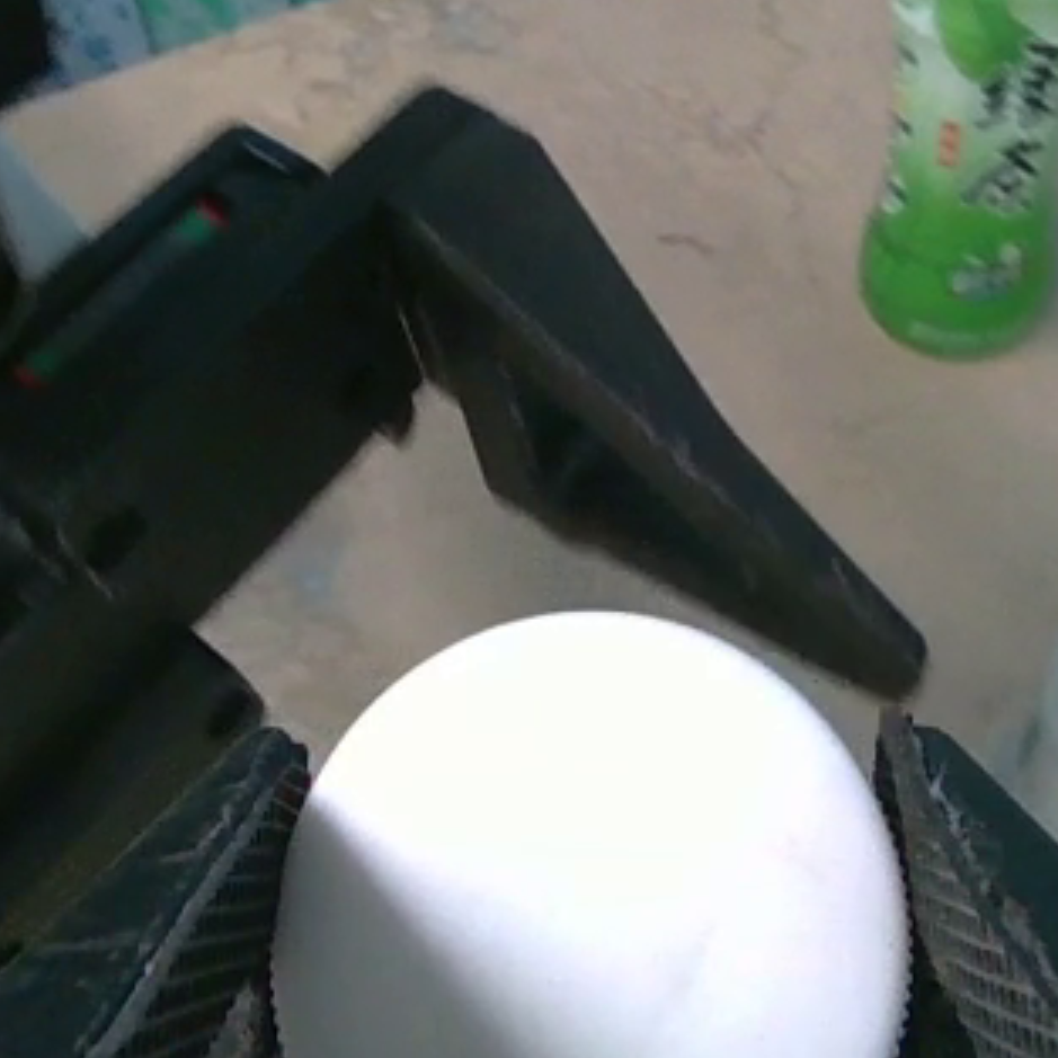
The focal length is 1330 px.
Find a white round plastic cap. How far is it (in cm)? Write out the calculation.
Position in the image: (593, 927)
Opposite edges: (285, 888), (900, 888)
Apparent size = 900 - 285 = 615 px
Real size ≈ 3.7 cm
Distance from the camera = focal length · real size / apparent size = 1330 · 3.7 / 615 = 8.0 cm
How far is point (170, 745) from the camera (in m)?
0.170
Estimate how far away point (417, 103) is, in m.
0.162
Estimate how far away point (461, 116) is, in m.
0.161
